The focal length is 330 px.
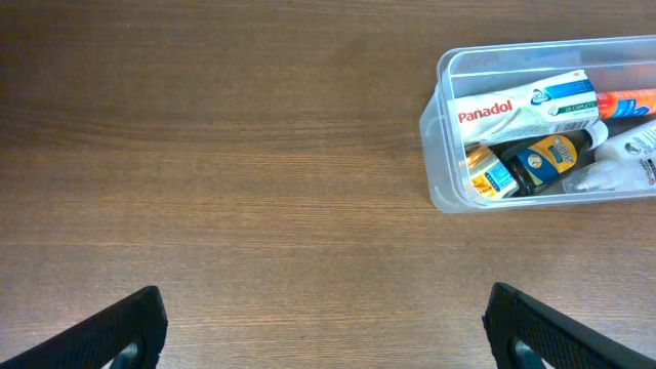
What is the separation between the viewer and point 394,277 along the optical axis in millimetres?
322

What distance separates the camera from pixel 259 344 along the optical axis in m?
0.303

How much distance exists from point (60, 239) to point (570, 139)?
50.4 cm

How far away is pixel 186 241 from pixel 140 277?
52 millimetres

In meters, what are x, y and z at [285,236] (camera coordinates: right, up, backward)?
(-0.043, -0.050, -0.327)

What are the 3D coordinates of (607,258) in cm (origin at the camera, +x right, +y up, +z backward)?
(28.2, -7.4, -33.4)

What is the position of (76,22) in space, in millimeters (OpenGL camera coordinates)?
(-288, 186, -374)

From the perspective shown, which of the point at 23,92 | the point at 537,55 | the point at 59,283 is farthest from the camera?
the point at 23,92

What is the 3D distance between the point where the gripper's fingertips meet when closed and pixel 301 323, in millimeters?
235

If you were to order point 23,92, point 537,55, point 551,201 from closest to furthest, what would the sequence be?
point 551,201 → point 537,55 → point 23,92

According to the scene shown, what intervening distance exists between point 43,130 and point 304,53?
28.7cm

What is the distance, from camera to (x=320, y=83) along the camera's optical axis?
36.7cm

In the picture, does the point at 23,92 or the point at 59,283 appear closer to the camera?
the point at 59,283

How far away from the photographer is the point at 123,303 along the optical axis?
80 mm

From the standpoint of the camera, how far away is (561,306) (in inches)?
12.64

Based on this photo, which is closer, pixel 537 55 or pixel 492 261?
pixel 537 55

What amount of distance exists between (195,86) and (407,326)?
329mm

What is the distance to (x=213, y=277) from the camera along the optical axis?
31.5 centimetres

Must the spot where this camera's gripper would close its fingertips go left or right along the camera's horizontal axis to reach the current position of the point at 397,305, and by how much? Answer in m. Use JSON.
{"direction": "right", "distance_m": 0.065}

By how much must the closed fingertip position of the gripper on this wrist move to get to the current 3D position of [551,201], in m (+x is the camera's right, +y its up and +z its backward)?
(0.172, 0.021, -0.158)

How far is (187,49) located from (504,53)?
12.76 inches

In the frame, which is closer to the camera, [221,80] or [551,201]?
[551,201]

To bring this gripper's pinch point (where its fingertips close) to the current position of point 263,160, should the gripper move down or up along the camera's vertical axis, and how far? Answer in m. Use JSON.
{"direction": "up", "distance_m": 0.059}

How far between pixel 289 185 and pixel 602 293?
32.8 centimetres

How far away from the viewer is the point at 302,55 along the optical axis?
0.374 meters

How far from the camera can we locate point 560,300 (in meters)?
0.322

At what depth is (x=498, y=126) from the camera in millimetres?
312
